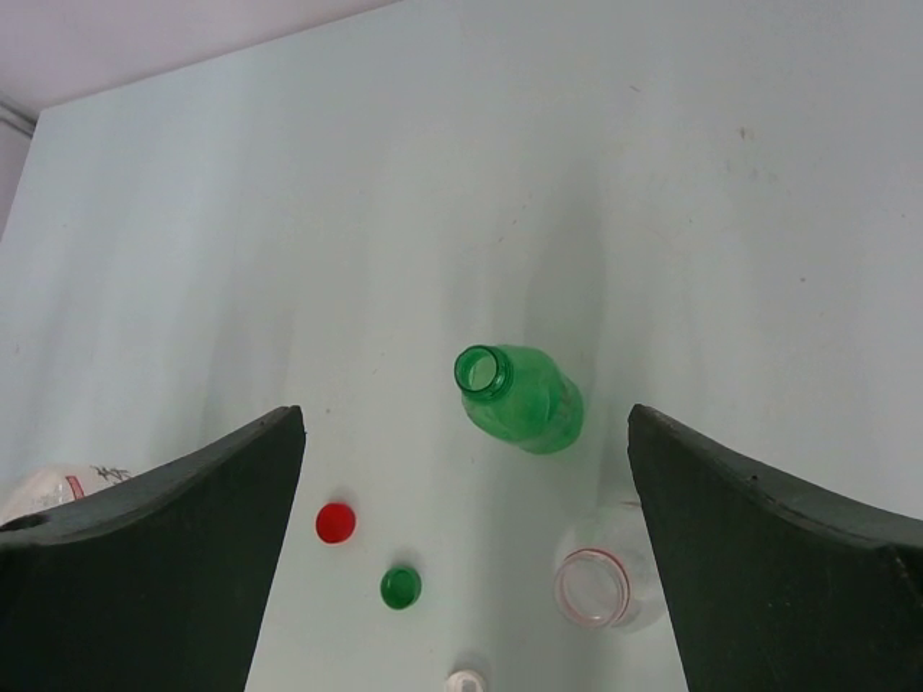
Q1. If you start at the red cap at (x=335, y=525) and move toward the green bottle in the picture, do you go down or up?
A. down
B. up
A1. B

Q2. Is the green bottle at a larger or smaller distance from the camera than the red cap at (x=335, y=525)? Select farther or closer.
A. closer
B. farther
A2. A

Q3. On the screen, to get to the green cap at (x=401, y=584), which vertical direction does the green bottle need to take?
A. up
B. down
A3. B

